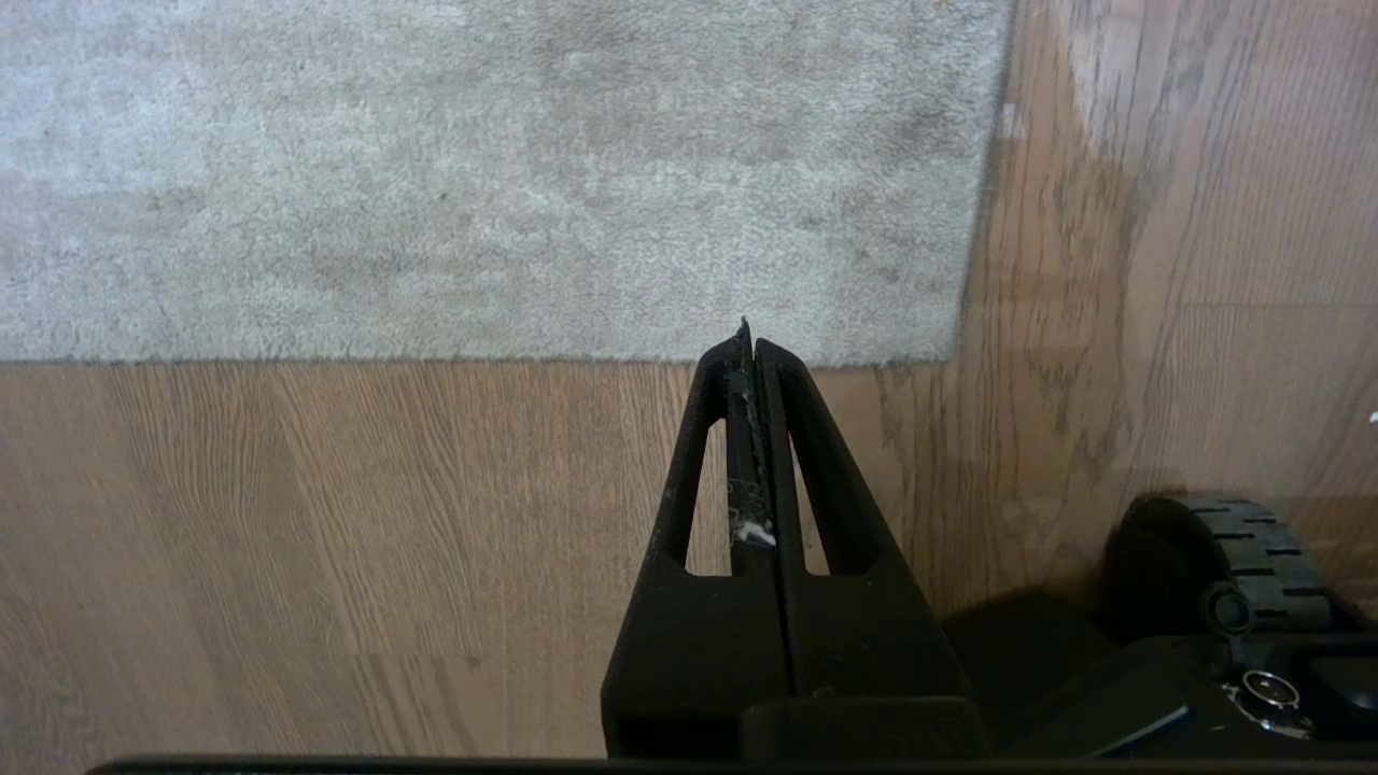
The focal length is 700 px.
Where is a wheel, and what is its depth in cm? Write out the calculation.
Position in the image: (1189, 545)
Endpoints: (1103, 568), (1312, 561)
Apparent size = sqrt((1312 - 1103)**2 + (568 - 561)**2) = 209 px
Actual size ~ 14.3 cm
Depth = focal length * actual size / apparent size = 700 * 14.3 / 209 = 47.9 cm
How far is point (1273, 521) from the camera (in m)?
0.444
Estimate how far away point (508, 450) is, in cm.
52.4
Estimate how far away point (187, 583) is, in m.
0.594
